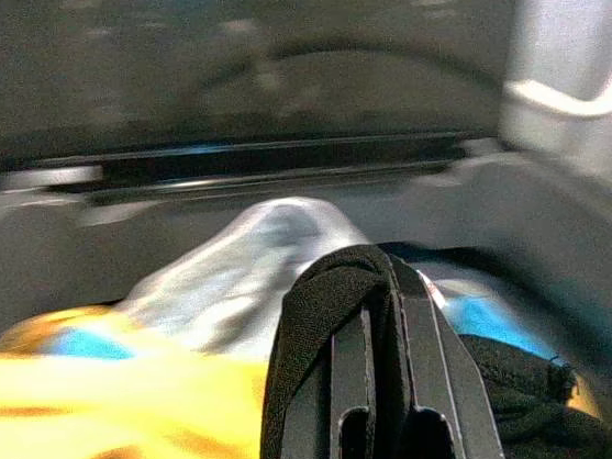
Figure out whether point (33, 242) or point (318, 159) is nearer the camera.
point (33, 242)
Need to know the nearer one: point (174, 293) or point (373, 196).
point (174, 293)
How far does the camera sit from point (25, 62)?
11.0 inches
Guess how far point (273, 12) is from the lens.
12.5 inches
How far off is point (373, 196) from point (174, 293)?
7.0 inches
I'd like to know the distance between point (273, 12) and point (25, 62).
6.5 inches
